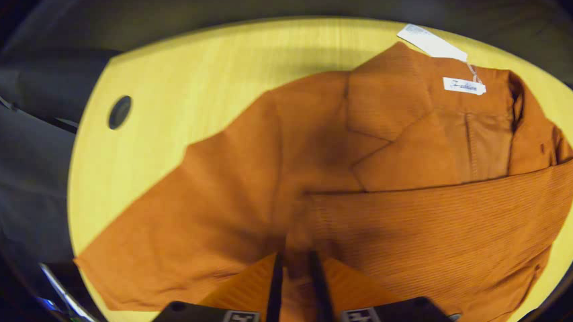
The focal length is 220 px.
**which one is more distant the orange garment at 416,207 or the wooden table at 187,86**
The wooden table.

**Which one's nearer, pixel 172,86 or pixel 185,208?**
Pixel 185,208.

**Now find how far the wooden table at 187,86 is from the orange garment at 416,207. No need to be exact.**
27 cm.

**what depth is pixel 277,180 at
No need to be exact.**
17 cm.

